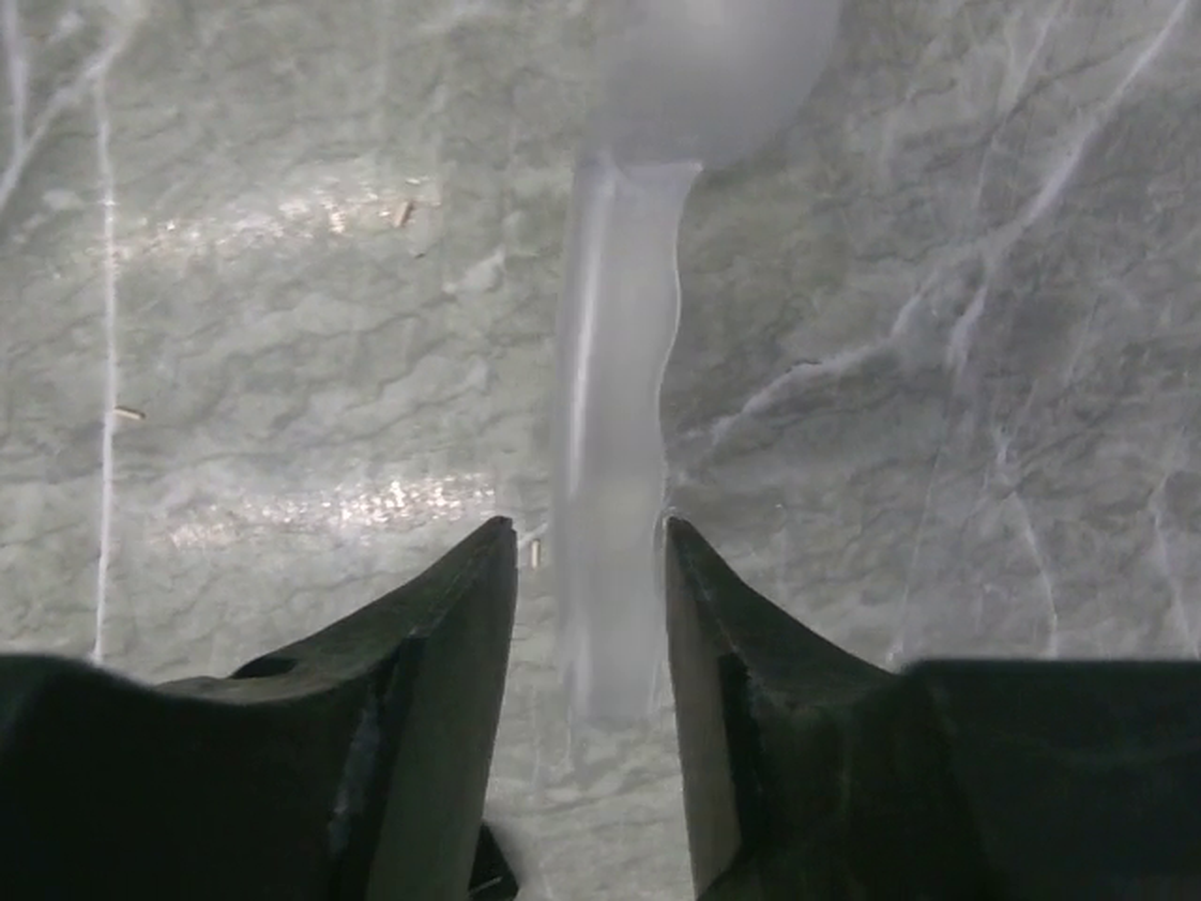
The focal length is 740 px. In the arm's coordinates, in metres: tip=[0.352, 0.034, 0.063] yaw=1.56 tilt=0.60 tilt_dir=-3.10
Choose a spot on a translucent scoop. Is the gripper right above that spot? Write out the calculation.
Translucent scoop: pixel (706, 76)
Where the gripper would land: (604, 463)
Offset right in the picture ≈ 0.024 m
Offset up in the picture ≈ 0.094 m
Picture right, in the arm's axes = (cos(yaw), sin(yaw)) = (cos(1.56), sin(1.56)) = (0.011, 1.000)
Picture up, in the arm's axes = (-sin(yaw), cos(yaw)) = (-1.000, 0.011)
Move = offset right × picture right + offset up × picture up = 0.024 × (0.011, 1.000) + 0.094 × (-1.000, 0.011) = (-0.094, 0.025) m
Goal = tip + move = (0.352, 0.034) + (-0.094, 0.025) = (0.258, 0.059) m
Length of the move = √((-0.094)² + 0.025²) = 0.097 m
Lined up (within 0.02 m)? 0.097 ≥ 0.02, so no
